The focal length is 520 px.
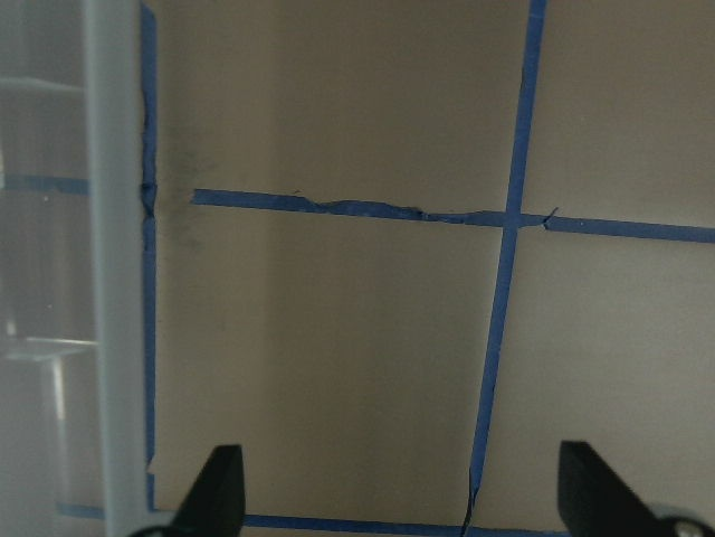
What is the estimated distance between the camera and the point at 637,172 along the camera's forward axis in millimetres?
333

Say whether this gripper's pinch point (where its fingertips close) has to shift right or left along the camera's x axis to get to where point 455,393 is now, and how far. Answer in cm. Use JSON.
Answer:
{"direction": "right", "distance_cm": 5.3}

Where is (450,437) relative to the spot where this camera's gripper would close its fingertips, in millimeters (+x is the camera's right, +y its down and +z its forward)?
(51, 64, 212)

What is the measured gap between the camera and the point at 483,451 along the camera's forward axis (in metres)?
0.374

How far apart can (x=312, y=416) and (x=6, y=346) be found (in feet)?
0.701

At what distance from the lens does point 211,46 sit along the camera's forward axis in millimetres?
313

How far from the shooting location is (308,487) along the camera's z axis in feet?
1.240

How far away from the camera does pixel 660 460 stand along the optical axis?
1.237 feet

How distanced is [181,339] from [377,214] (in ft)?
0.518

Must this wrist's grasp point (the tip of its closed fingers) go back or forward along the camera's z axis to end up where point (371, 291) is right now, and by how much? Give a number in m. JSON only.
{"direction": "forward", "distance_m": 0.188}

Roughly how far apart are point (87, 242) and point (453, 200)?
23.9 cm

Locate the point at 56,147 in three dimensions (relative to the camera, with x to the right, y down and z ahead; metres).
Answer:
(-0.193, -0.074, 0.323)

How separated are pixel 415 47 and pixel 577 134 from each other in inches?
4.57

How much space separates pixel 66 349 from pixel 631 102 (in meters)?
0.405

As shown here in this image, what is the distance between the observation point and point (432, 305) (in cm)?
35.0

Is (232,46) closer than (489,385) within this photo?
Yes

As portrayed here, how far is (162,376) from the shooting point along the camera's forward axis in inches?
14.06

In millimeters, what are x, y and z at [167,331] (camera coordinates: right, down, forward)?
(-134, 45, 350)

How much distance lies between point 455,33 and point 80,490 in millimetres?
406

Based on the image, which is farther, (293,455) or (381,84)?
(293,455)

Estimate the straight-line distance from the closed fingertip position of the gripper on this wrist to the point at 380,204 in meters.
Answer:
0.201

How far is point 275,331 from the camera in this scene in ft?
1.155

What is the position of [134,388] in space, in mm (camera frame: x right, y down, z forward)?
(-160, 86, 358)

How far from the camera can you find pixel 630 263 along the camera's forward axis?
0.346 meters
